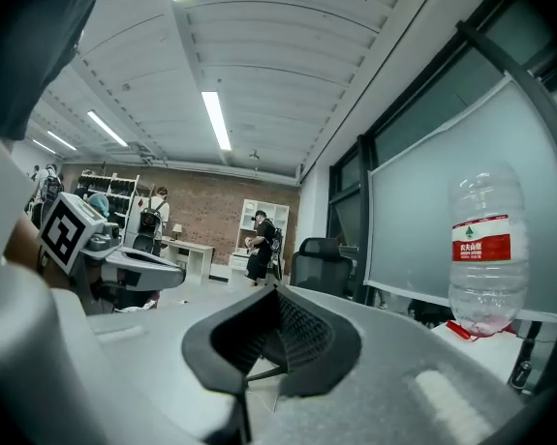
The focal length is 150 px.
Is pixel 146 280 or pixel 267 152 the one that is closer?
pixel 146 280

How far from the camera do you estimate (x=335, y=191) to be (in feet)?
7.841

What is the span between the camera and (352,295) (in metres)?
1.511

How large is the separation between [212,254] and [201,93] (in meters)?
2.962

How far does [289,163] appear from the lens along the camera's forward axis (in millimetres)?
3120

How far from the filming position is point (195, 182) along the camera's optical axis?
3.217 metres

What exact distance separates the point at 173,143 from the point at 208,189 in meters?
1.335

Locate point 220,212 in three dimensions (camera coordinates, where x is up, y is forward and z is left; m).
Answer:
(0.227, 3.221, 1.338)

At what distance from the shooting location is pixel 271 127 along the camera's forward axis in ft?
6.854

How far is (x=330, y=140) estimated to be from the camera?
1.897 metres

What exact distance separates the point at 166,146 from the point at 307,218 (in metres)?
3.608

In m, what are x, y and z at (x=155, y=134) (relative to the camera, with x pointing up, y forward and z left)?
(1.838, 2.239, 2.626)

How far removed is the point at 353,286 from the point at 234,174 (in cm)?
311.2

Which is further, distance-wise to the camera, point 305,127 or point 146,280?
point 305,127

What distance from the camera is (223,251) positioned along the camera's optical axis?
10.269ft

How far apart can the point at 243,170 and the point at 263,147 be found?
0.673 metres

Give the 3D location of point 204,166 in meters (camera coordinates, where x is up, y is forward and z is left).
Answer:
(1.263, 2.990, 1.685)

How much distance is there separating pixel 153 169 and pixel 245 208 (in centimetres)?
291.5

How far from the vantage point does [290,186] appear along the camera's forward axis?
3.516m

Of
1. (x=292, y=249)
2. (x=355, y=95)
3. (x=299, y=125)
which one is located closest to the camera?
(x=355, y=95)

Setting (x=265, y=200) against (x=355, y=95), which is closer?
(x=355, y=95)

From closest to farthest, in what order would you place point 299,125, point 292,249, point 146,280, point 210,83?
point 146,280
point 210,83
point 299,125
point 292,249

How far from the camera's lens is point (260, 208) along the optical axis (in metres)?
3.103
